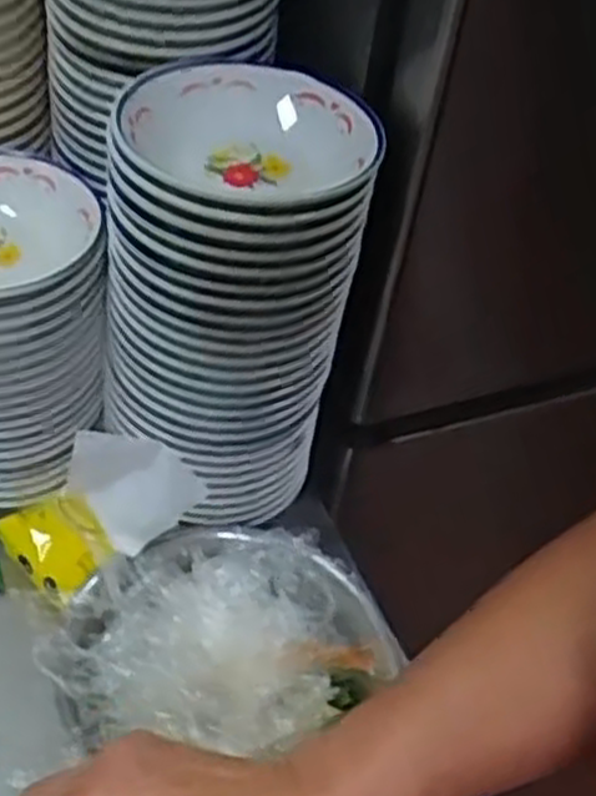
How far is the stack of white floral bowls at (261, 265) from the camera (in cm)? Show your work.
Edge pixels: (305, 74), (195, 524)
Physical size ≈ 27.2 cm
Size in pixels = √((305 − 195)² + (524 − 74)²) = 463 px
Focal length ≈ 970 px
Depth = focal length × physical size / size in pixels = 970 × 27.2 / 463 = 57.0 cm
